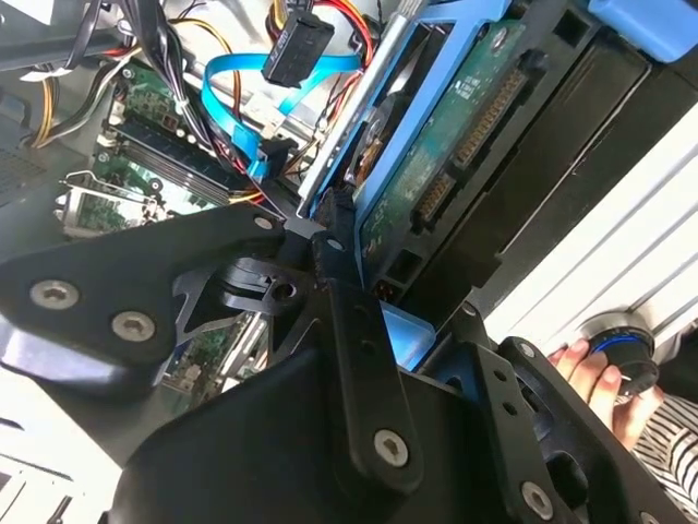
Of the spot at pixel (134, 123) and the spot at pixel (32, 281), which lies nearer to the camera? The spot at pixel (32, 281) sits closer.
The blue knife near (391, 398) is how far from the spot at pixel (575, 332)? There isn't a blue knife in this view.
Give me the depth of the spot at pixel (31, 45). Around 209mm.
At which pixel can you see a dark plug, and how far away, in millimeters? (300, 48), 137mm
